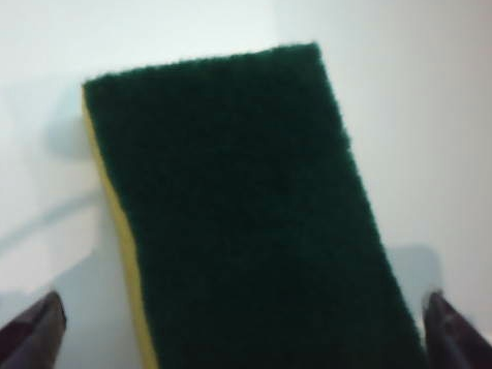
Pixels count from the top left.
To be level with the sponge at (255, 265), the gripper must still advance 0.023 metres.
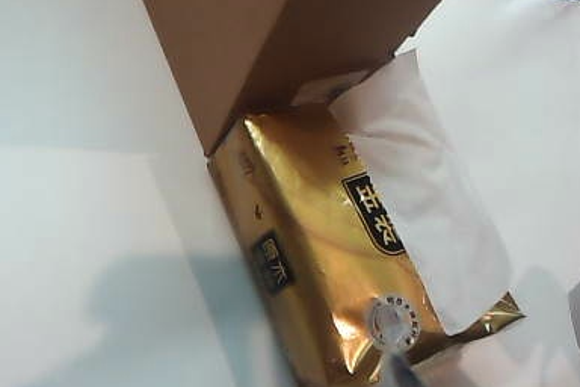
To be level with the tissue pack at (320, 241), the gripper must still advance 0.175 metres.
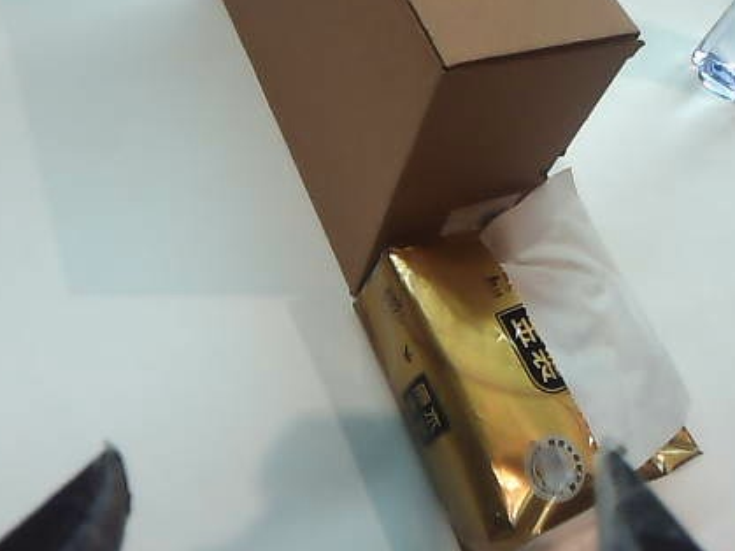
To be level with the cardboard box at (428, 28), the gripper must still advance 0.201 metres.
